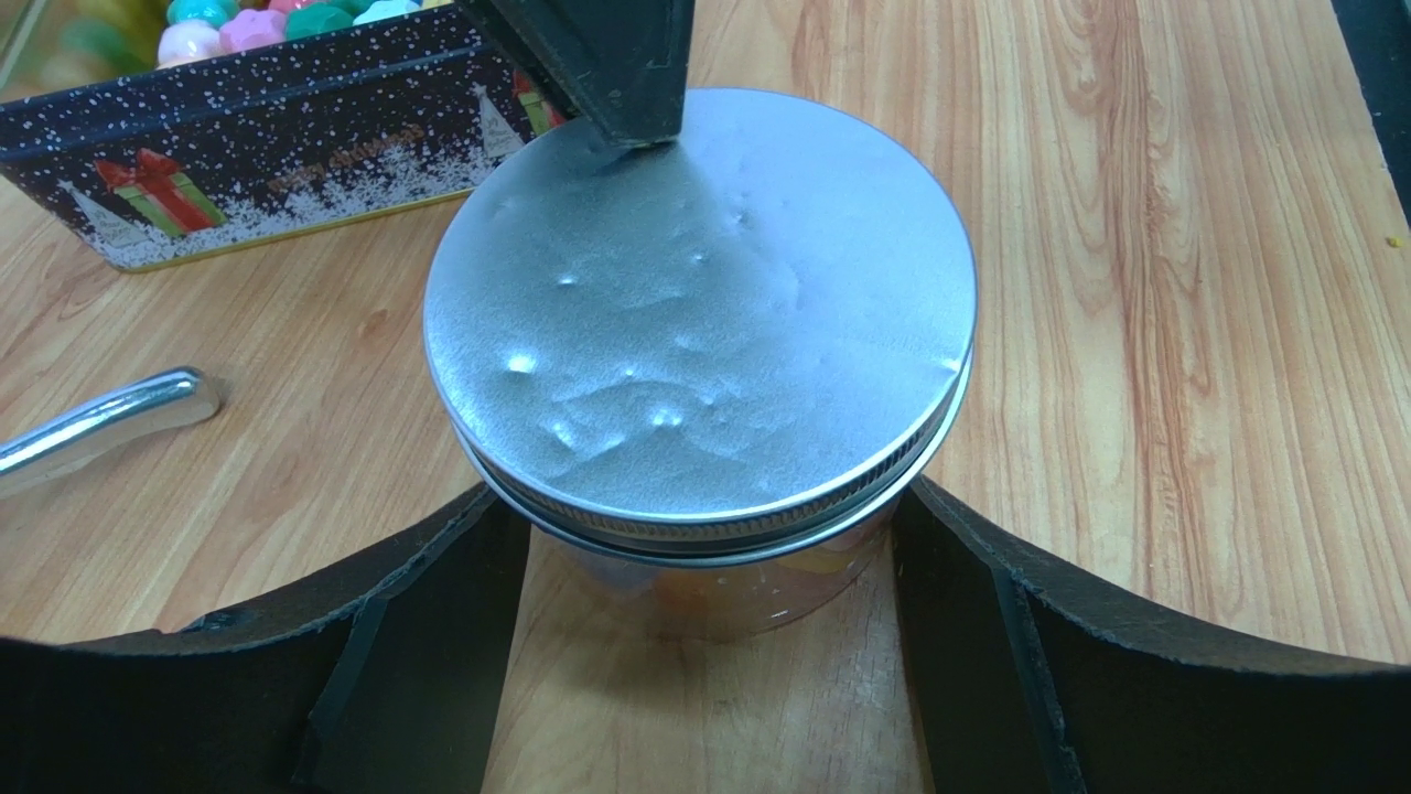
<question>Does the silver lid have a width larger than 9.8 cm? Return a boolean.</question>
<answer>false</answer>
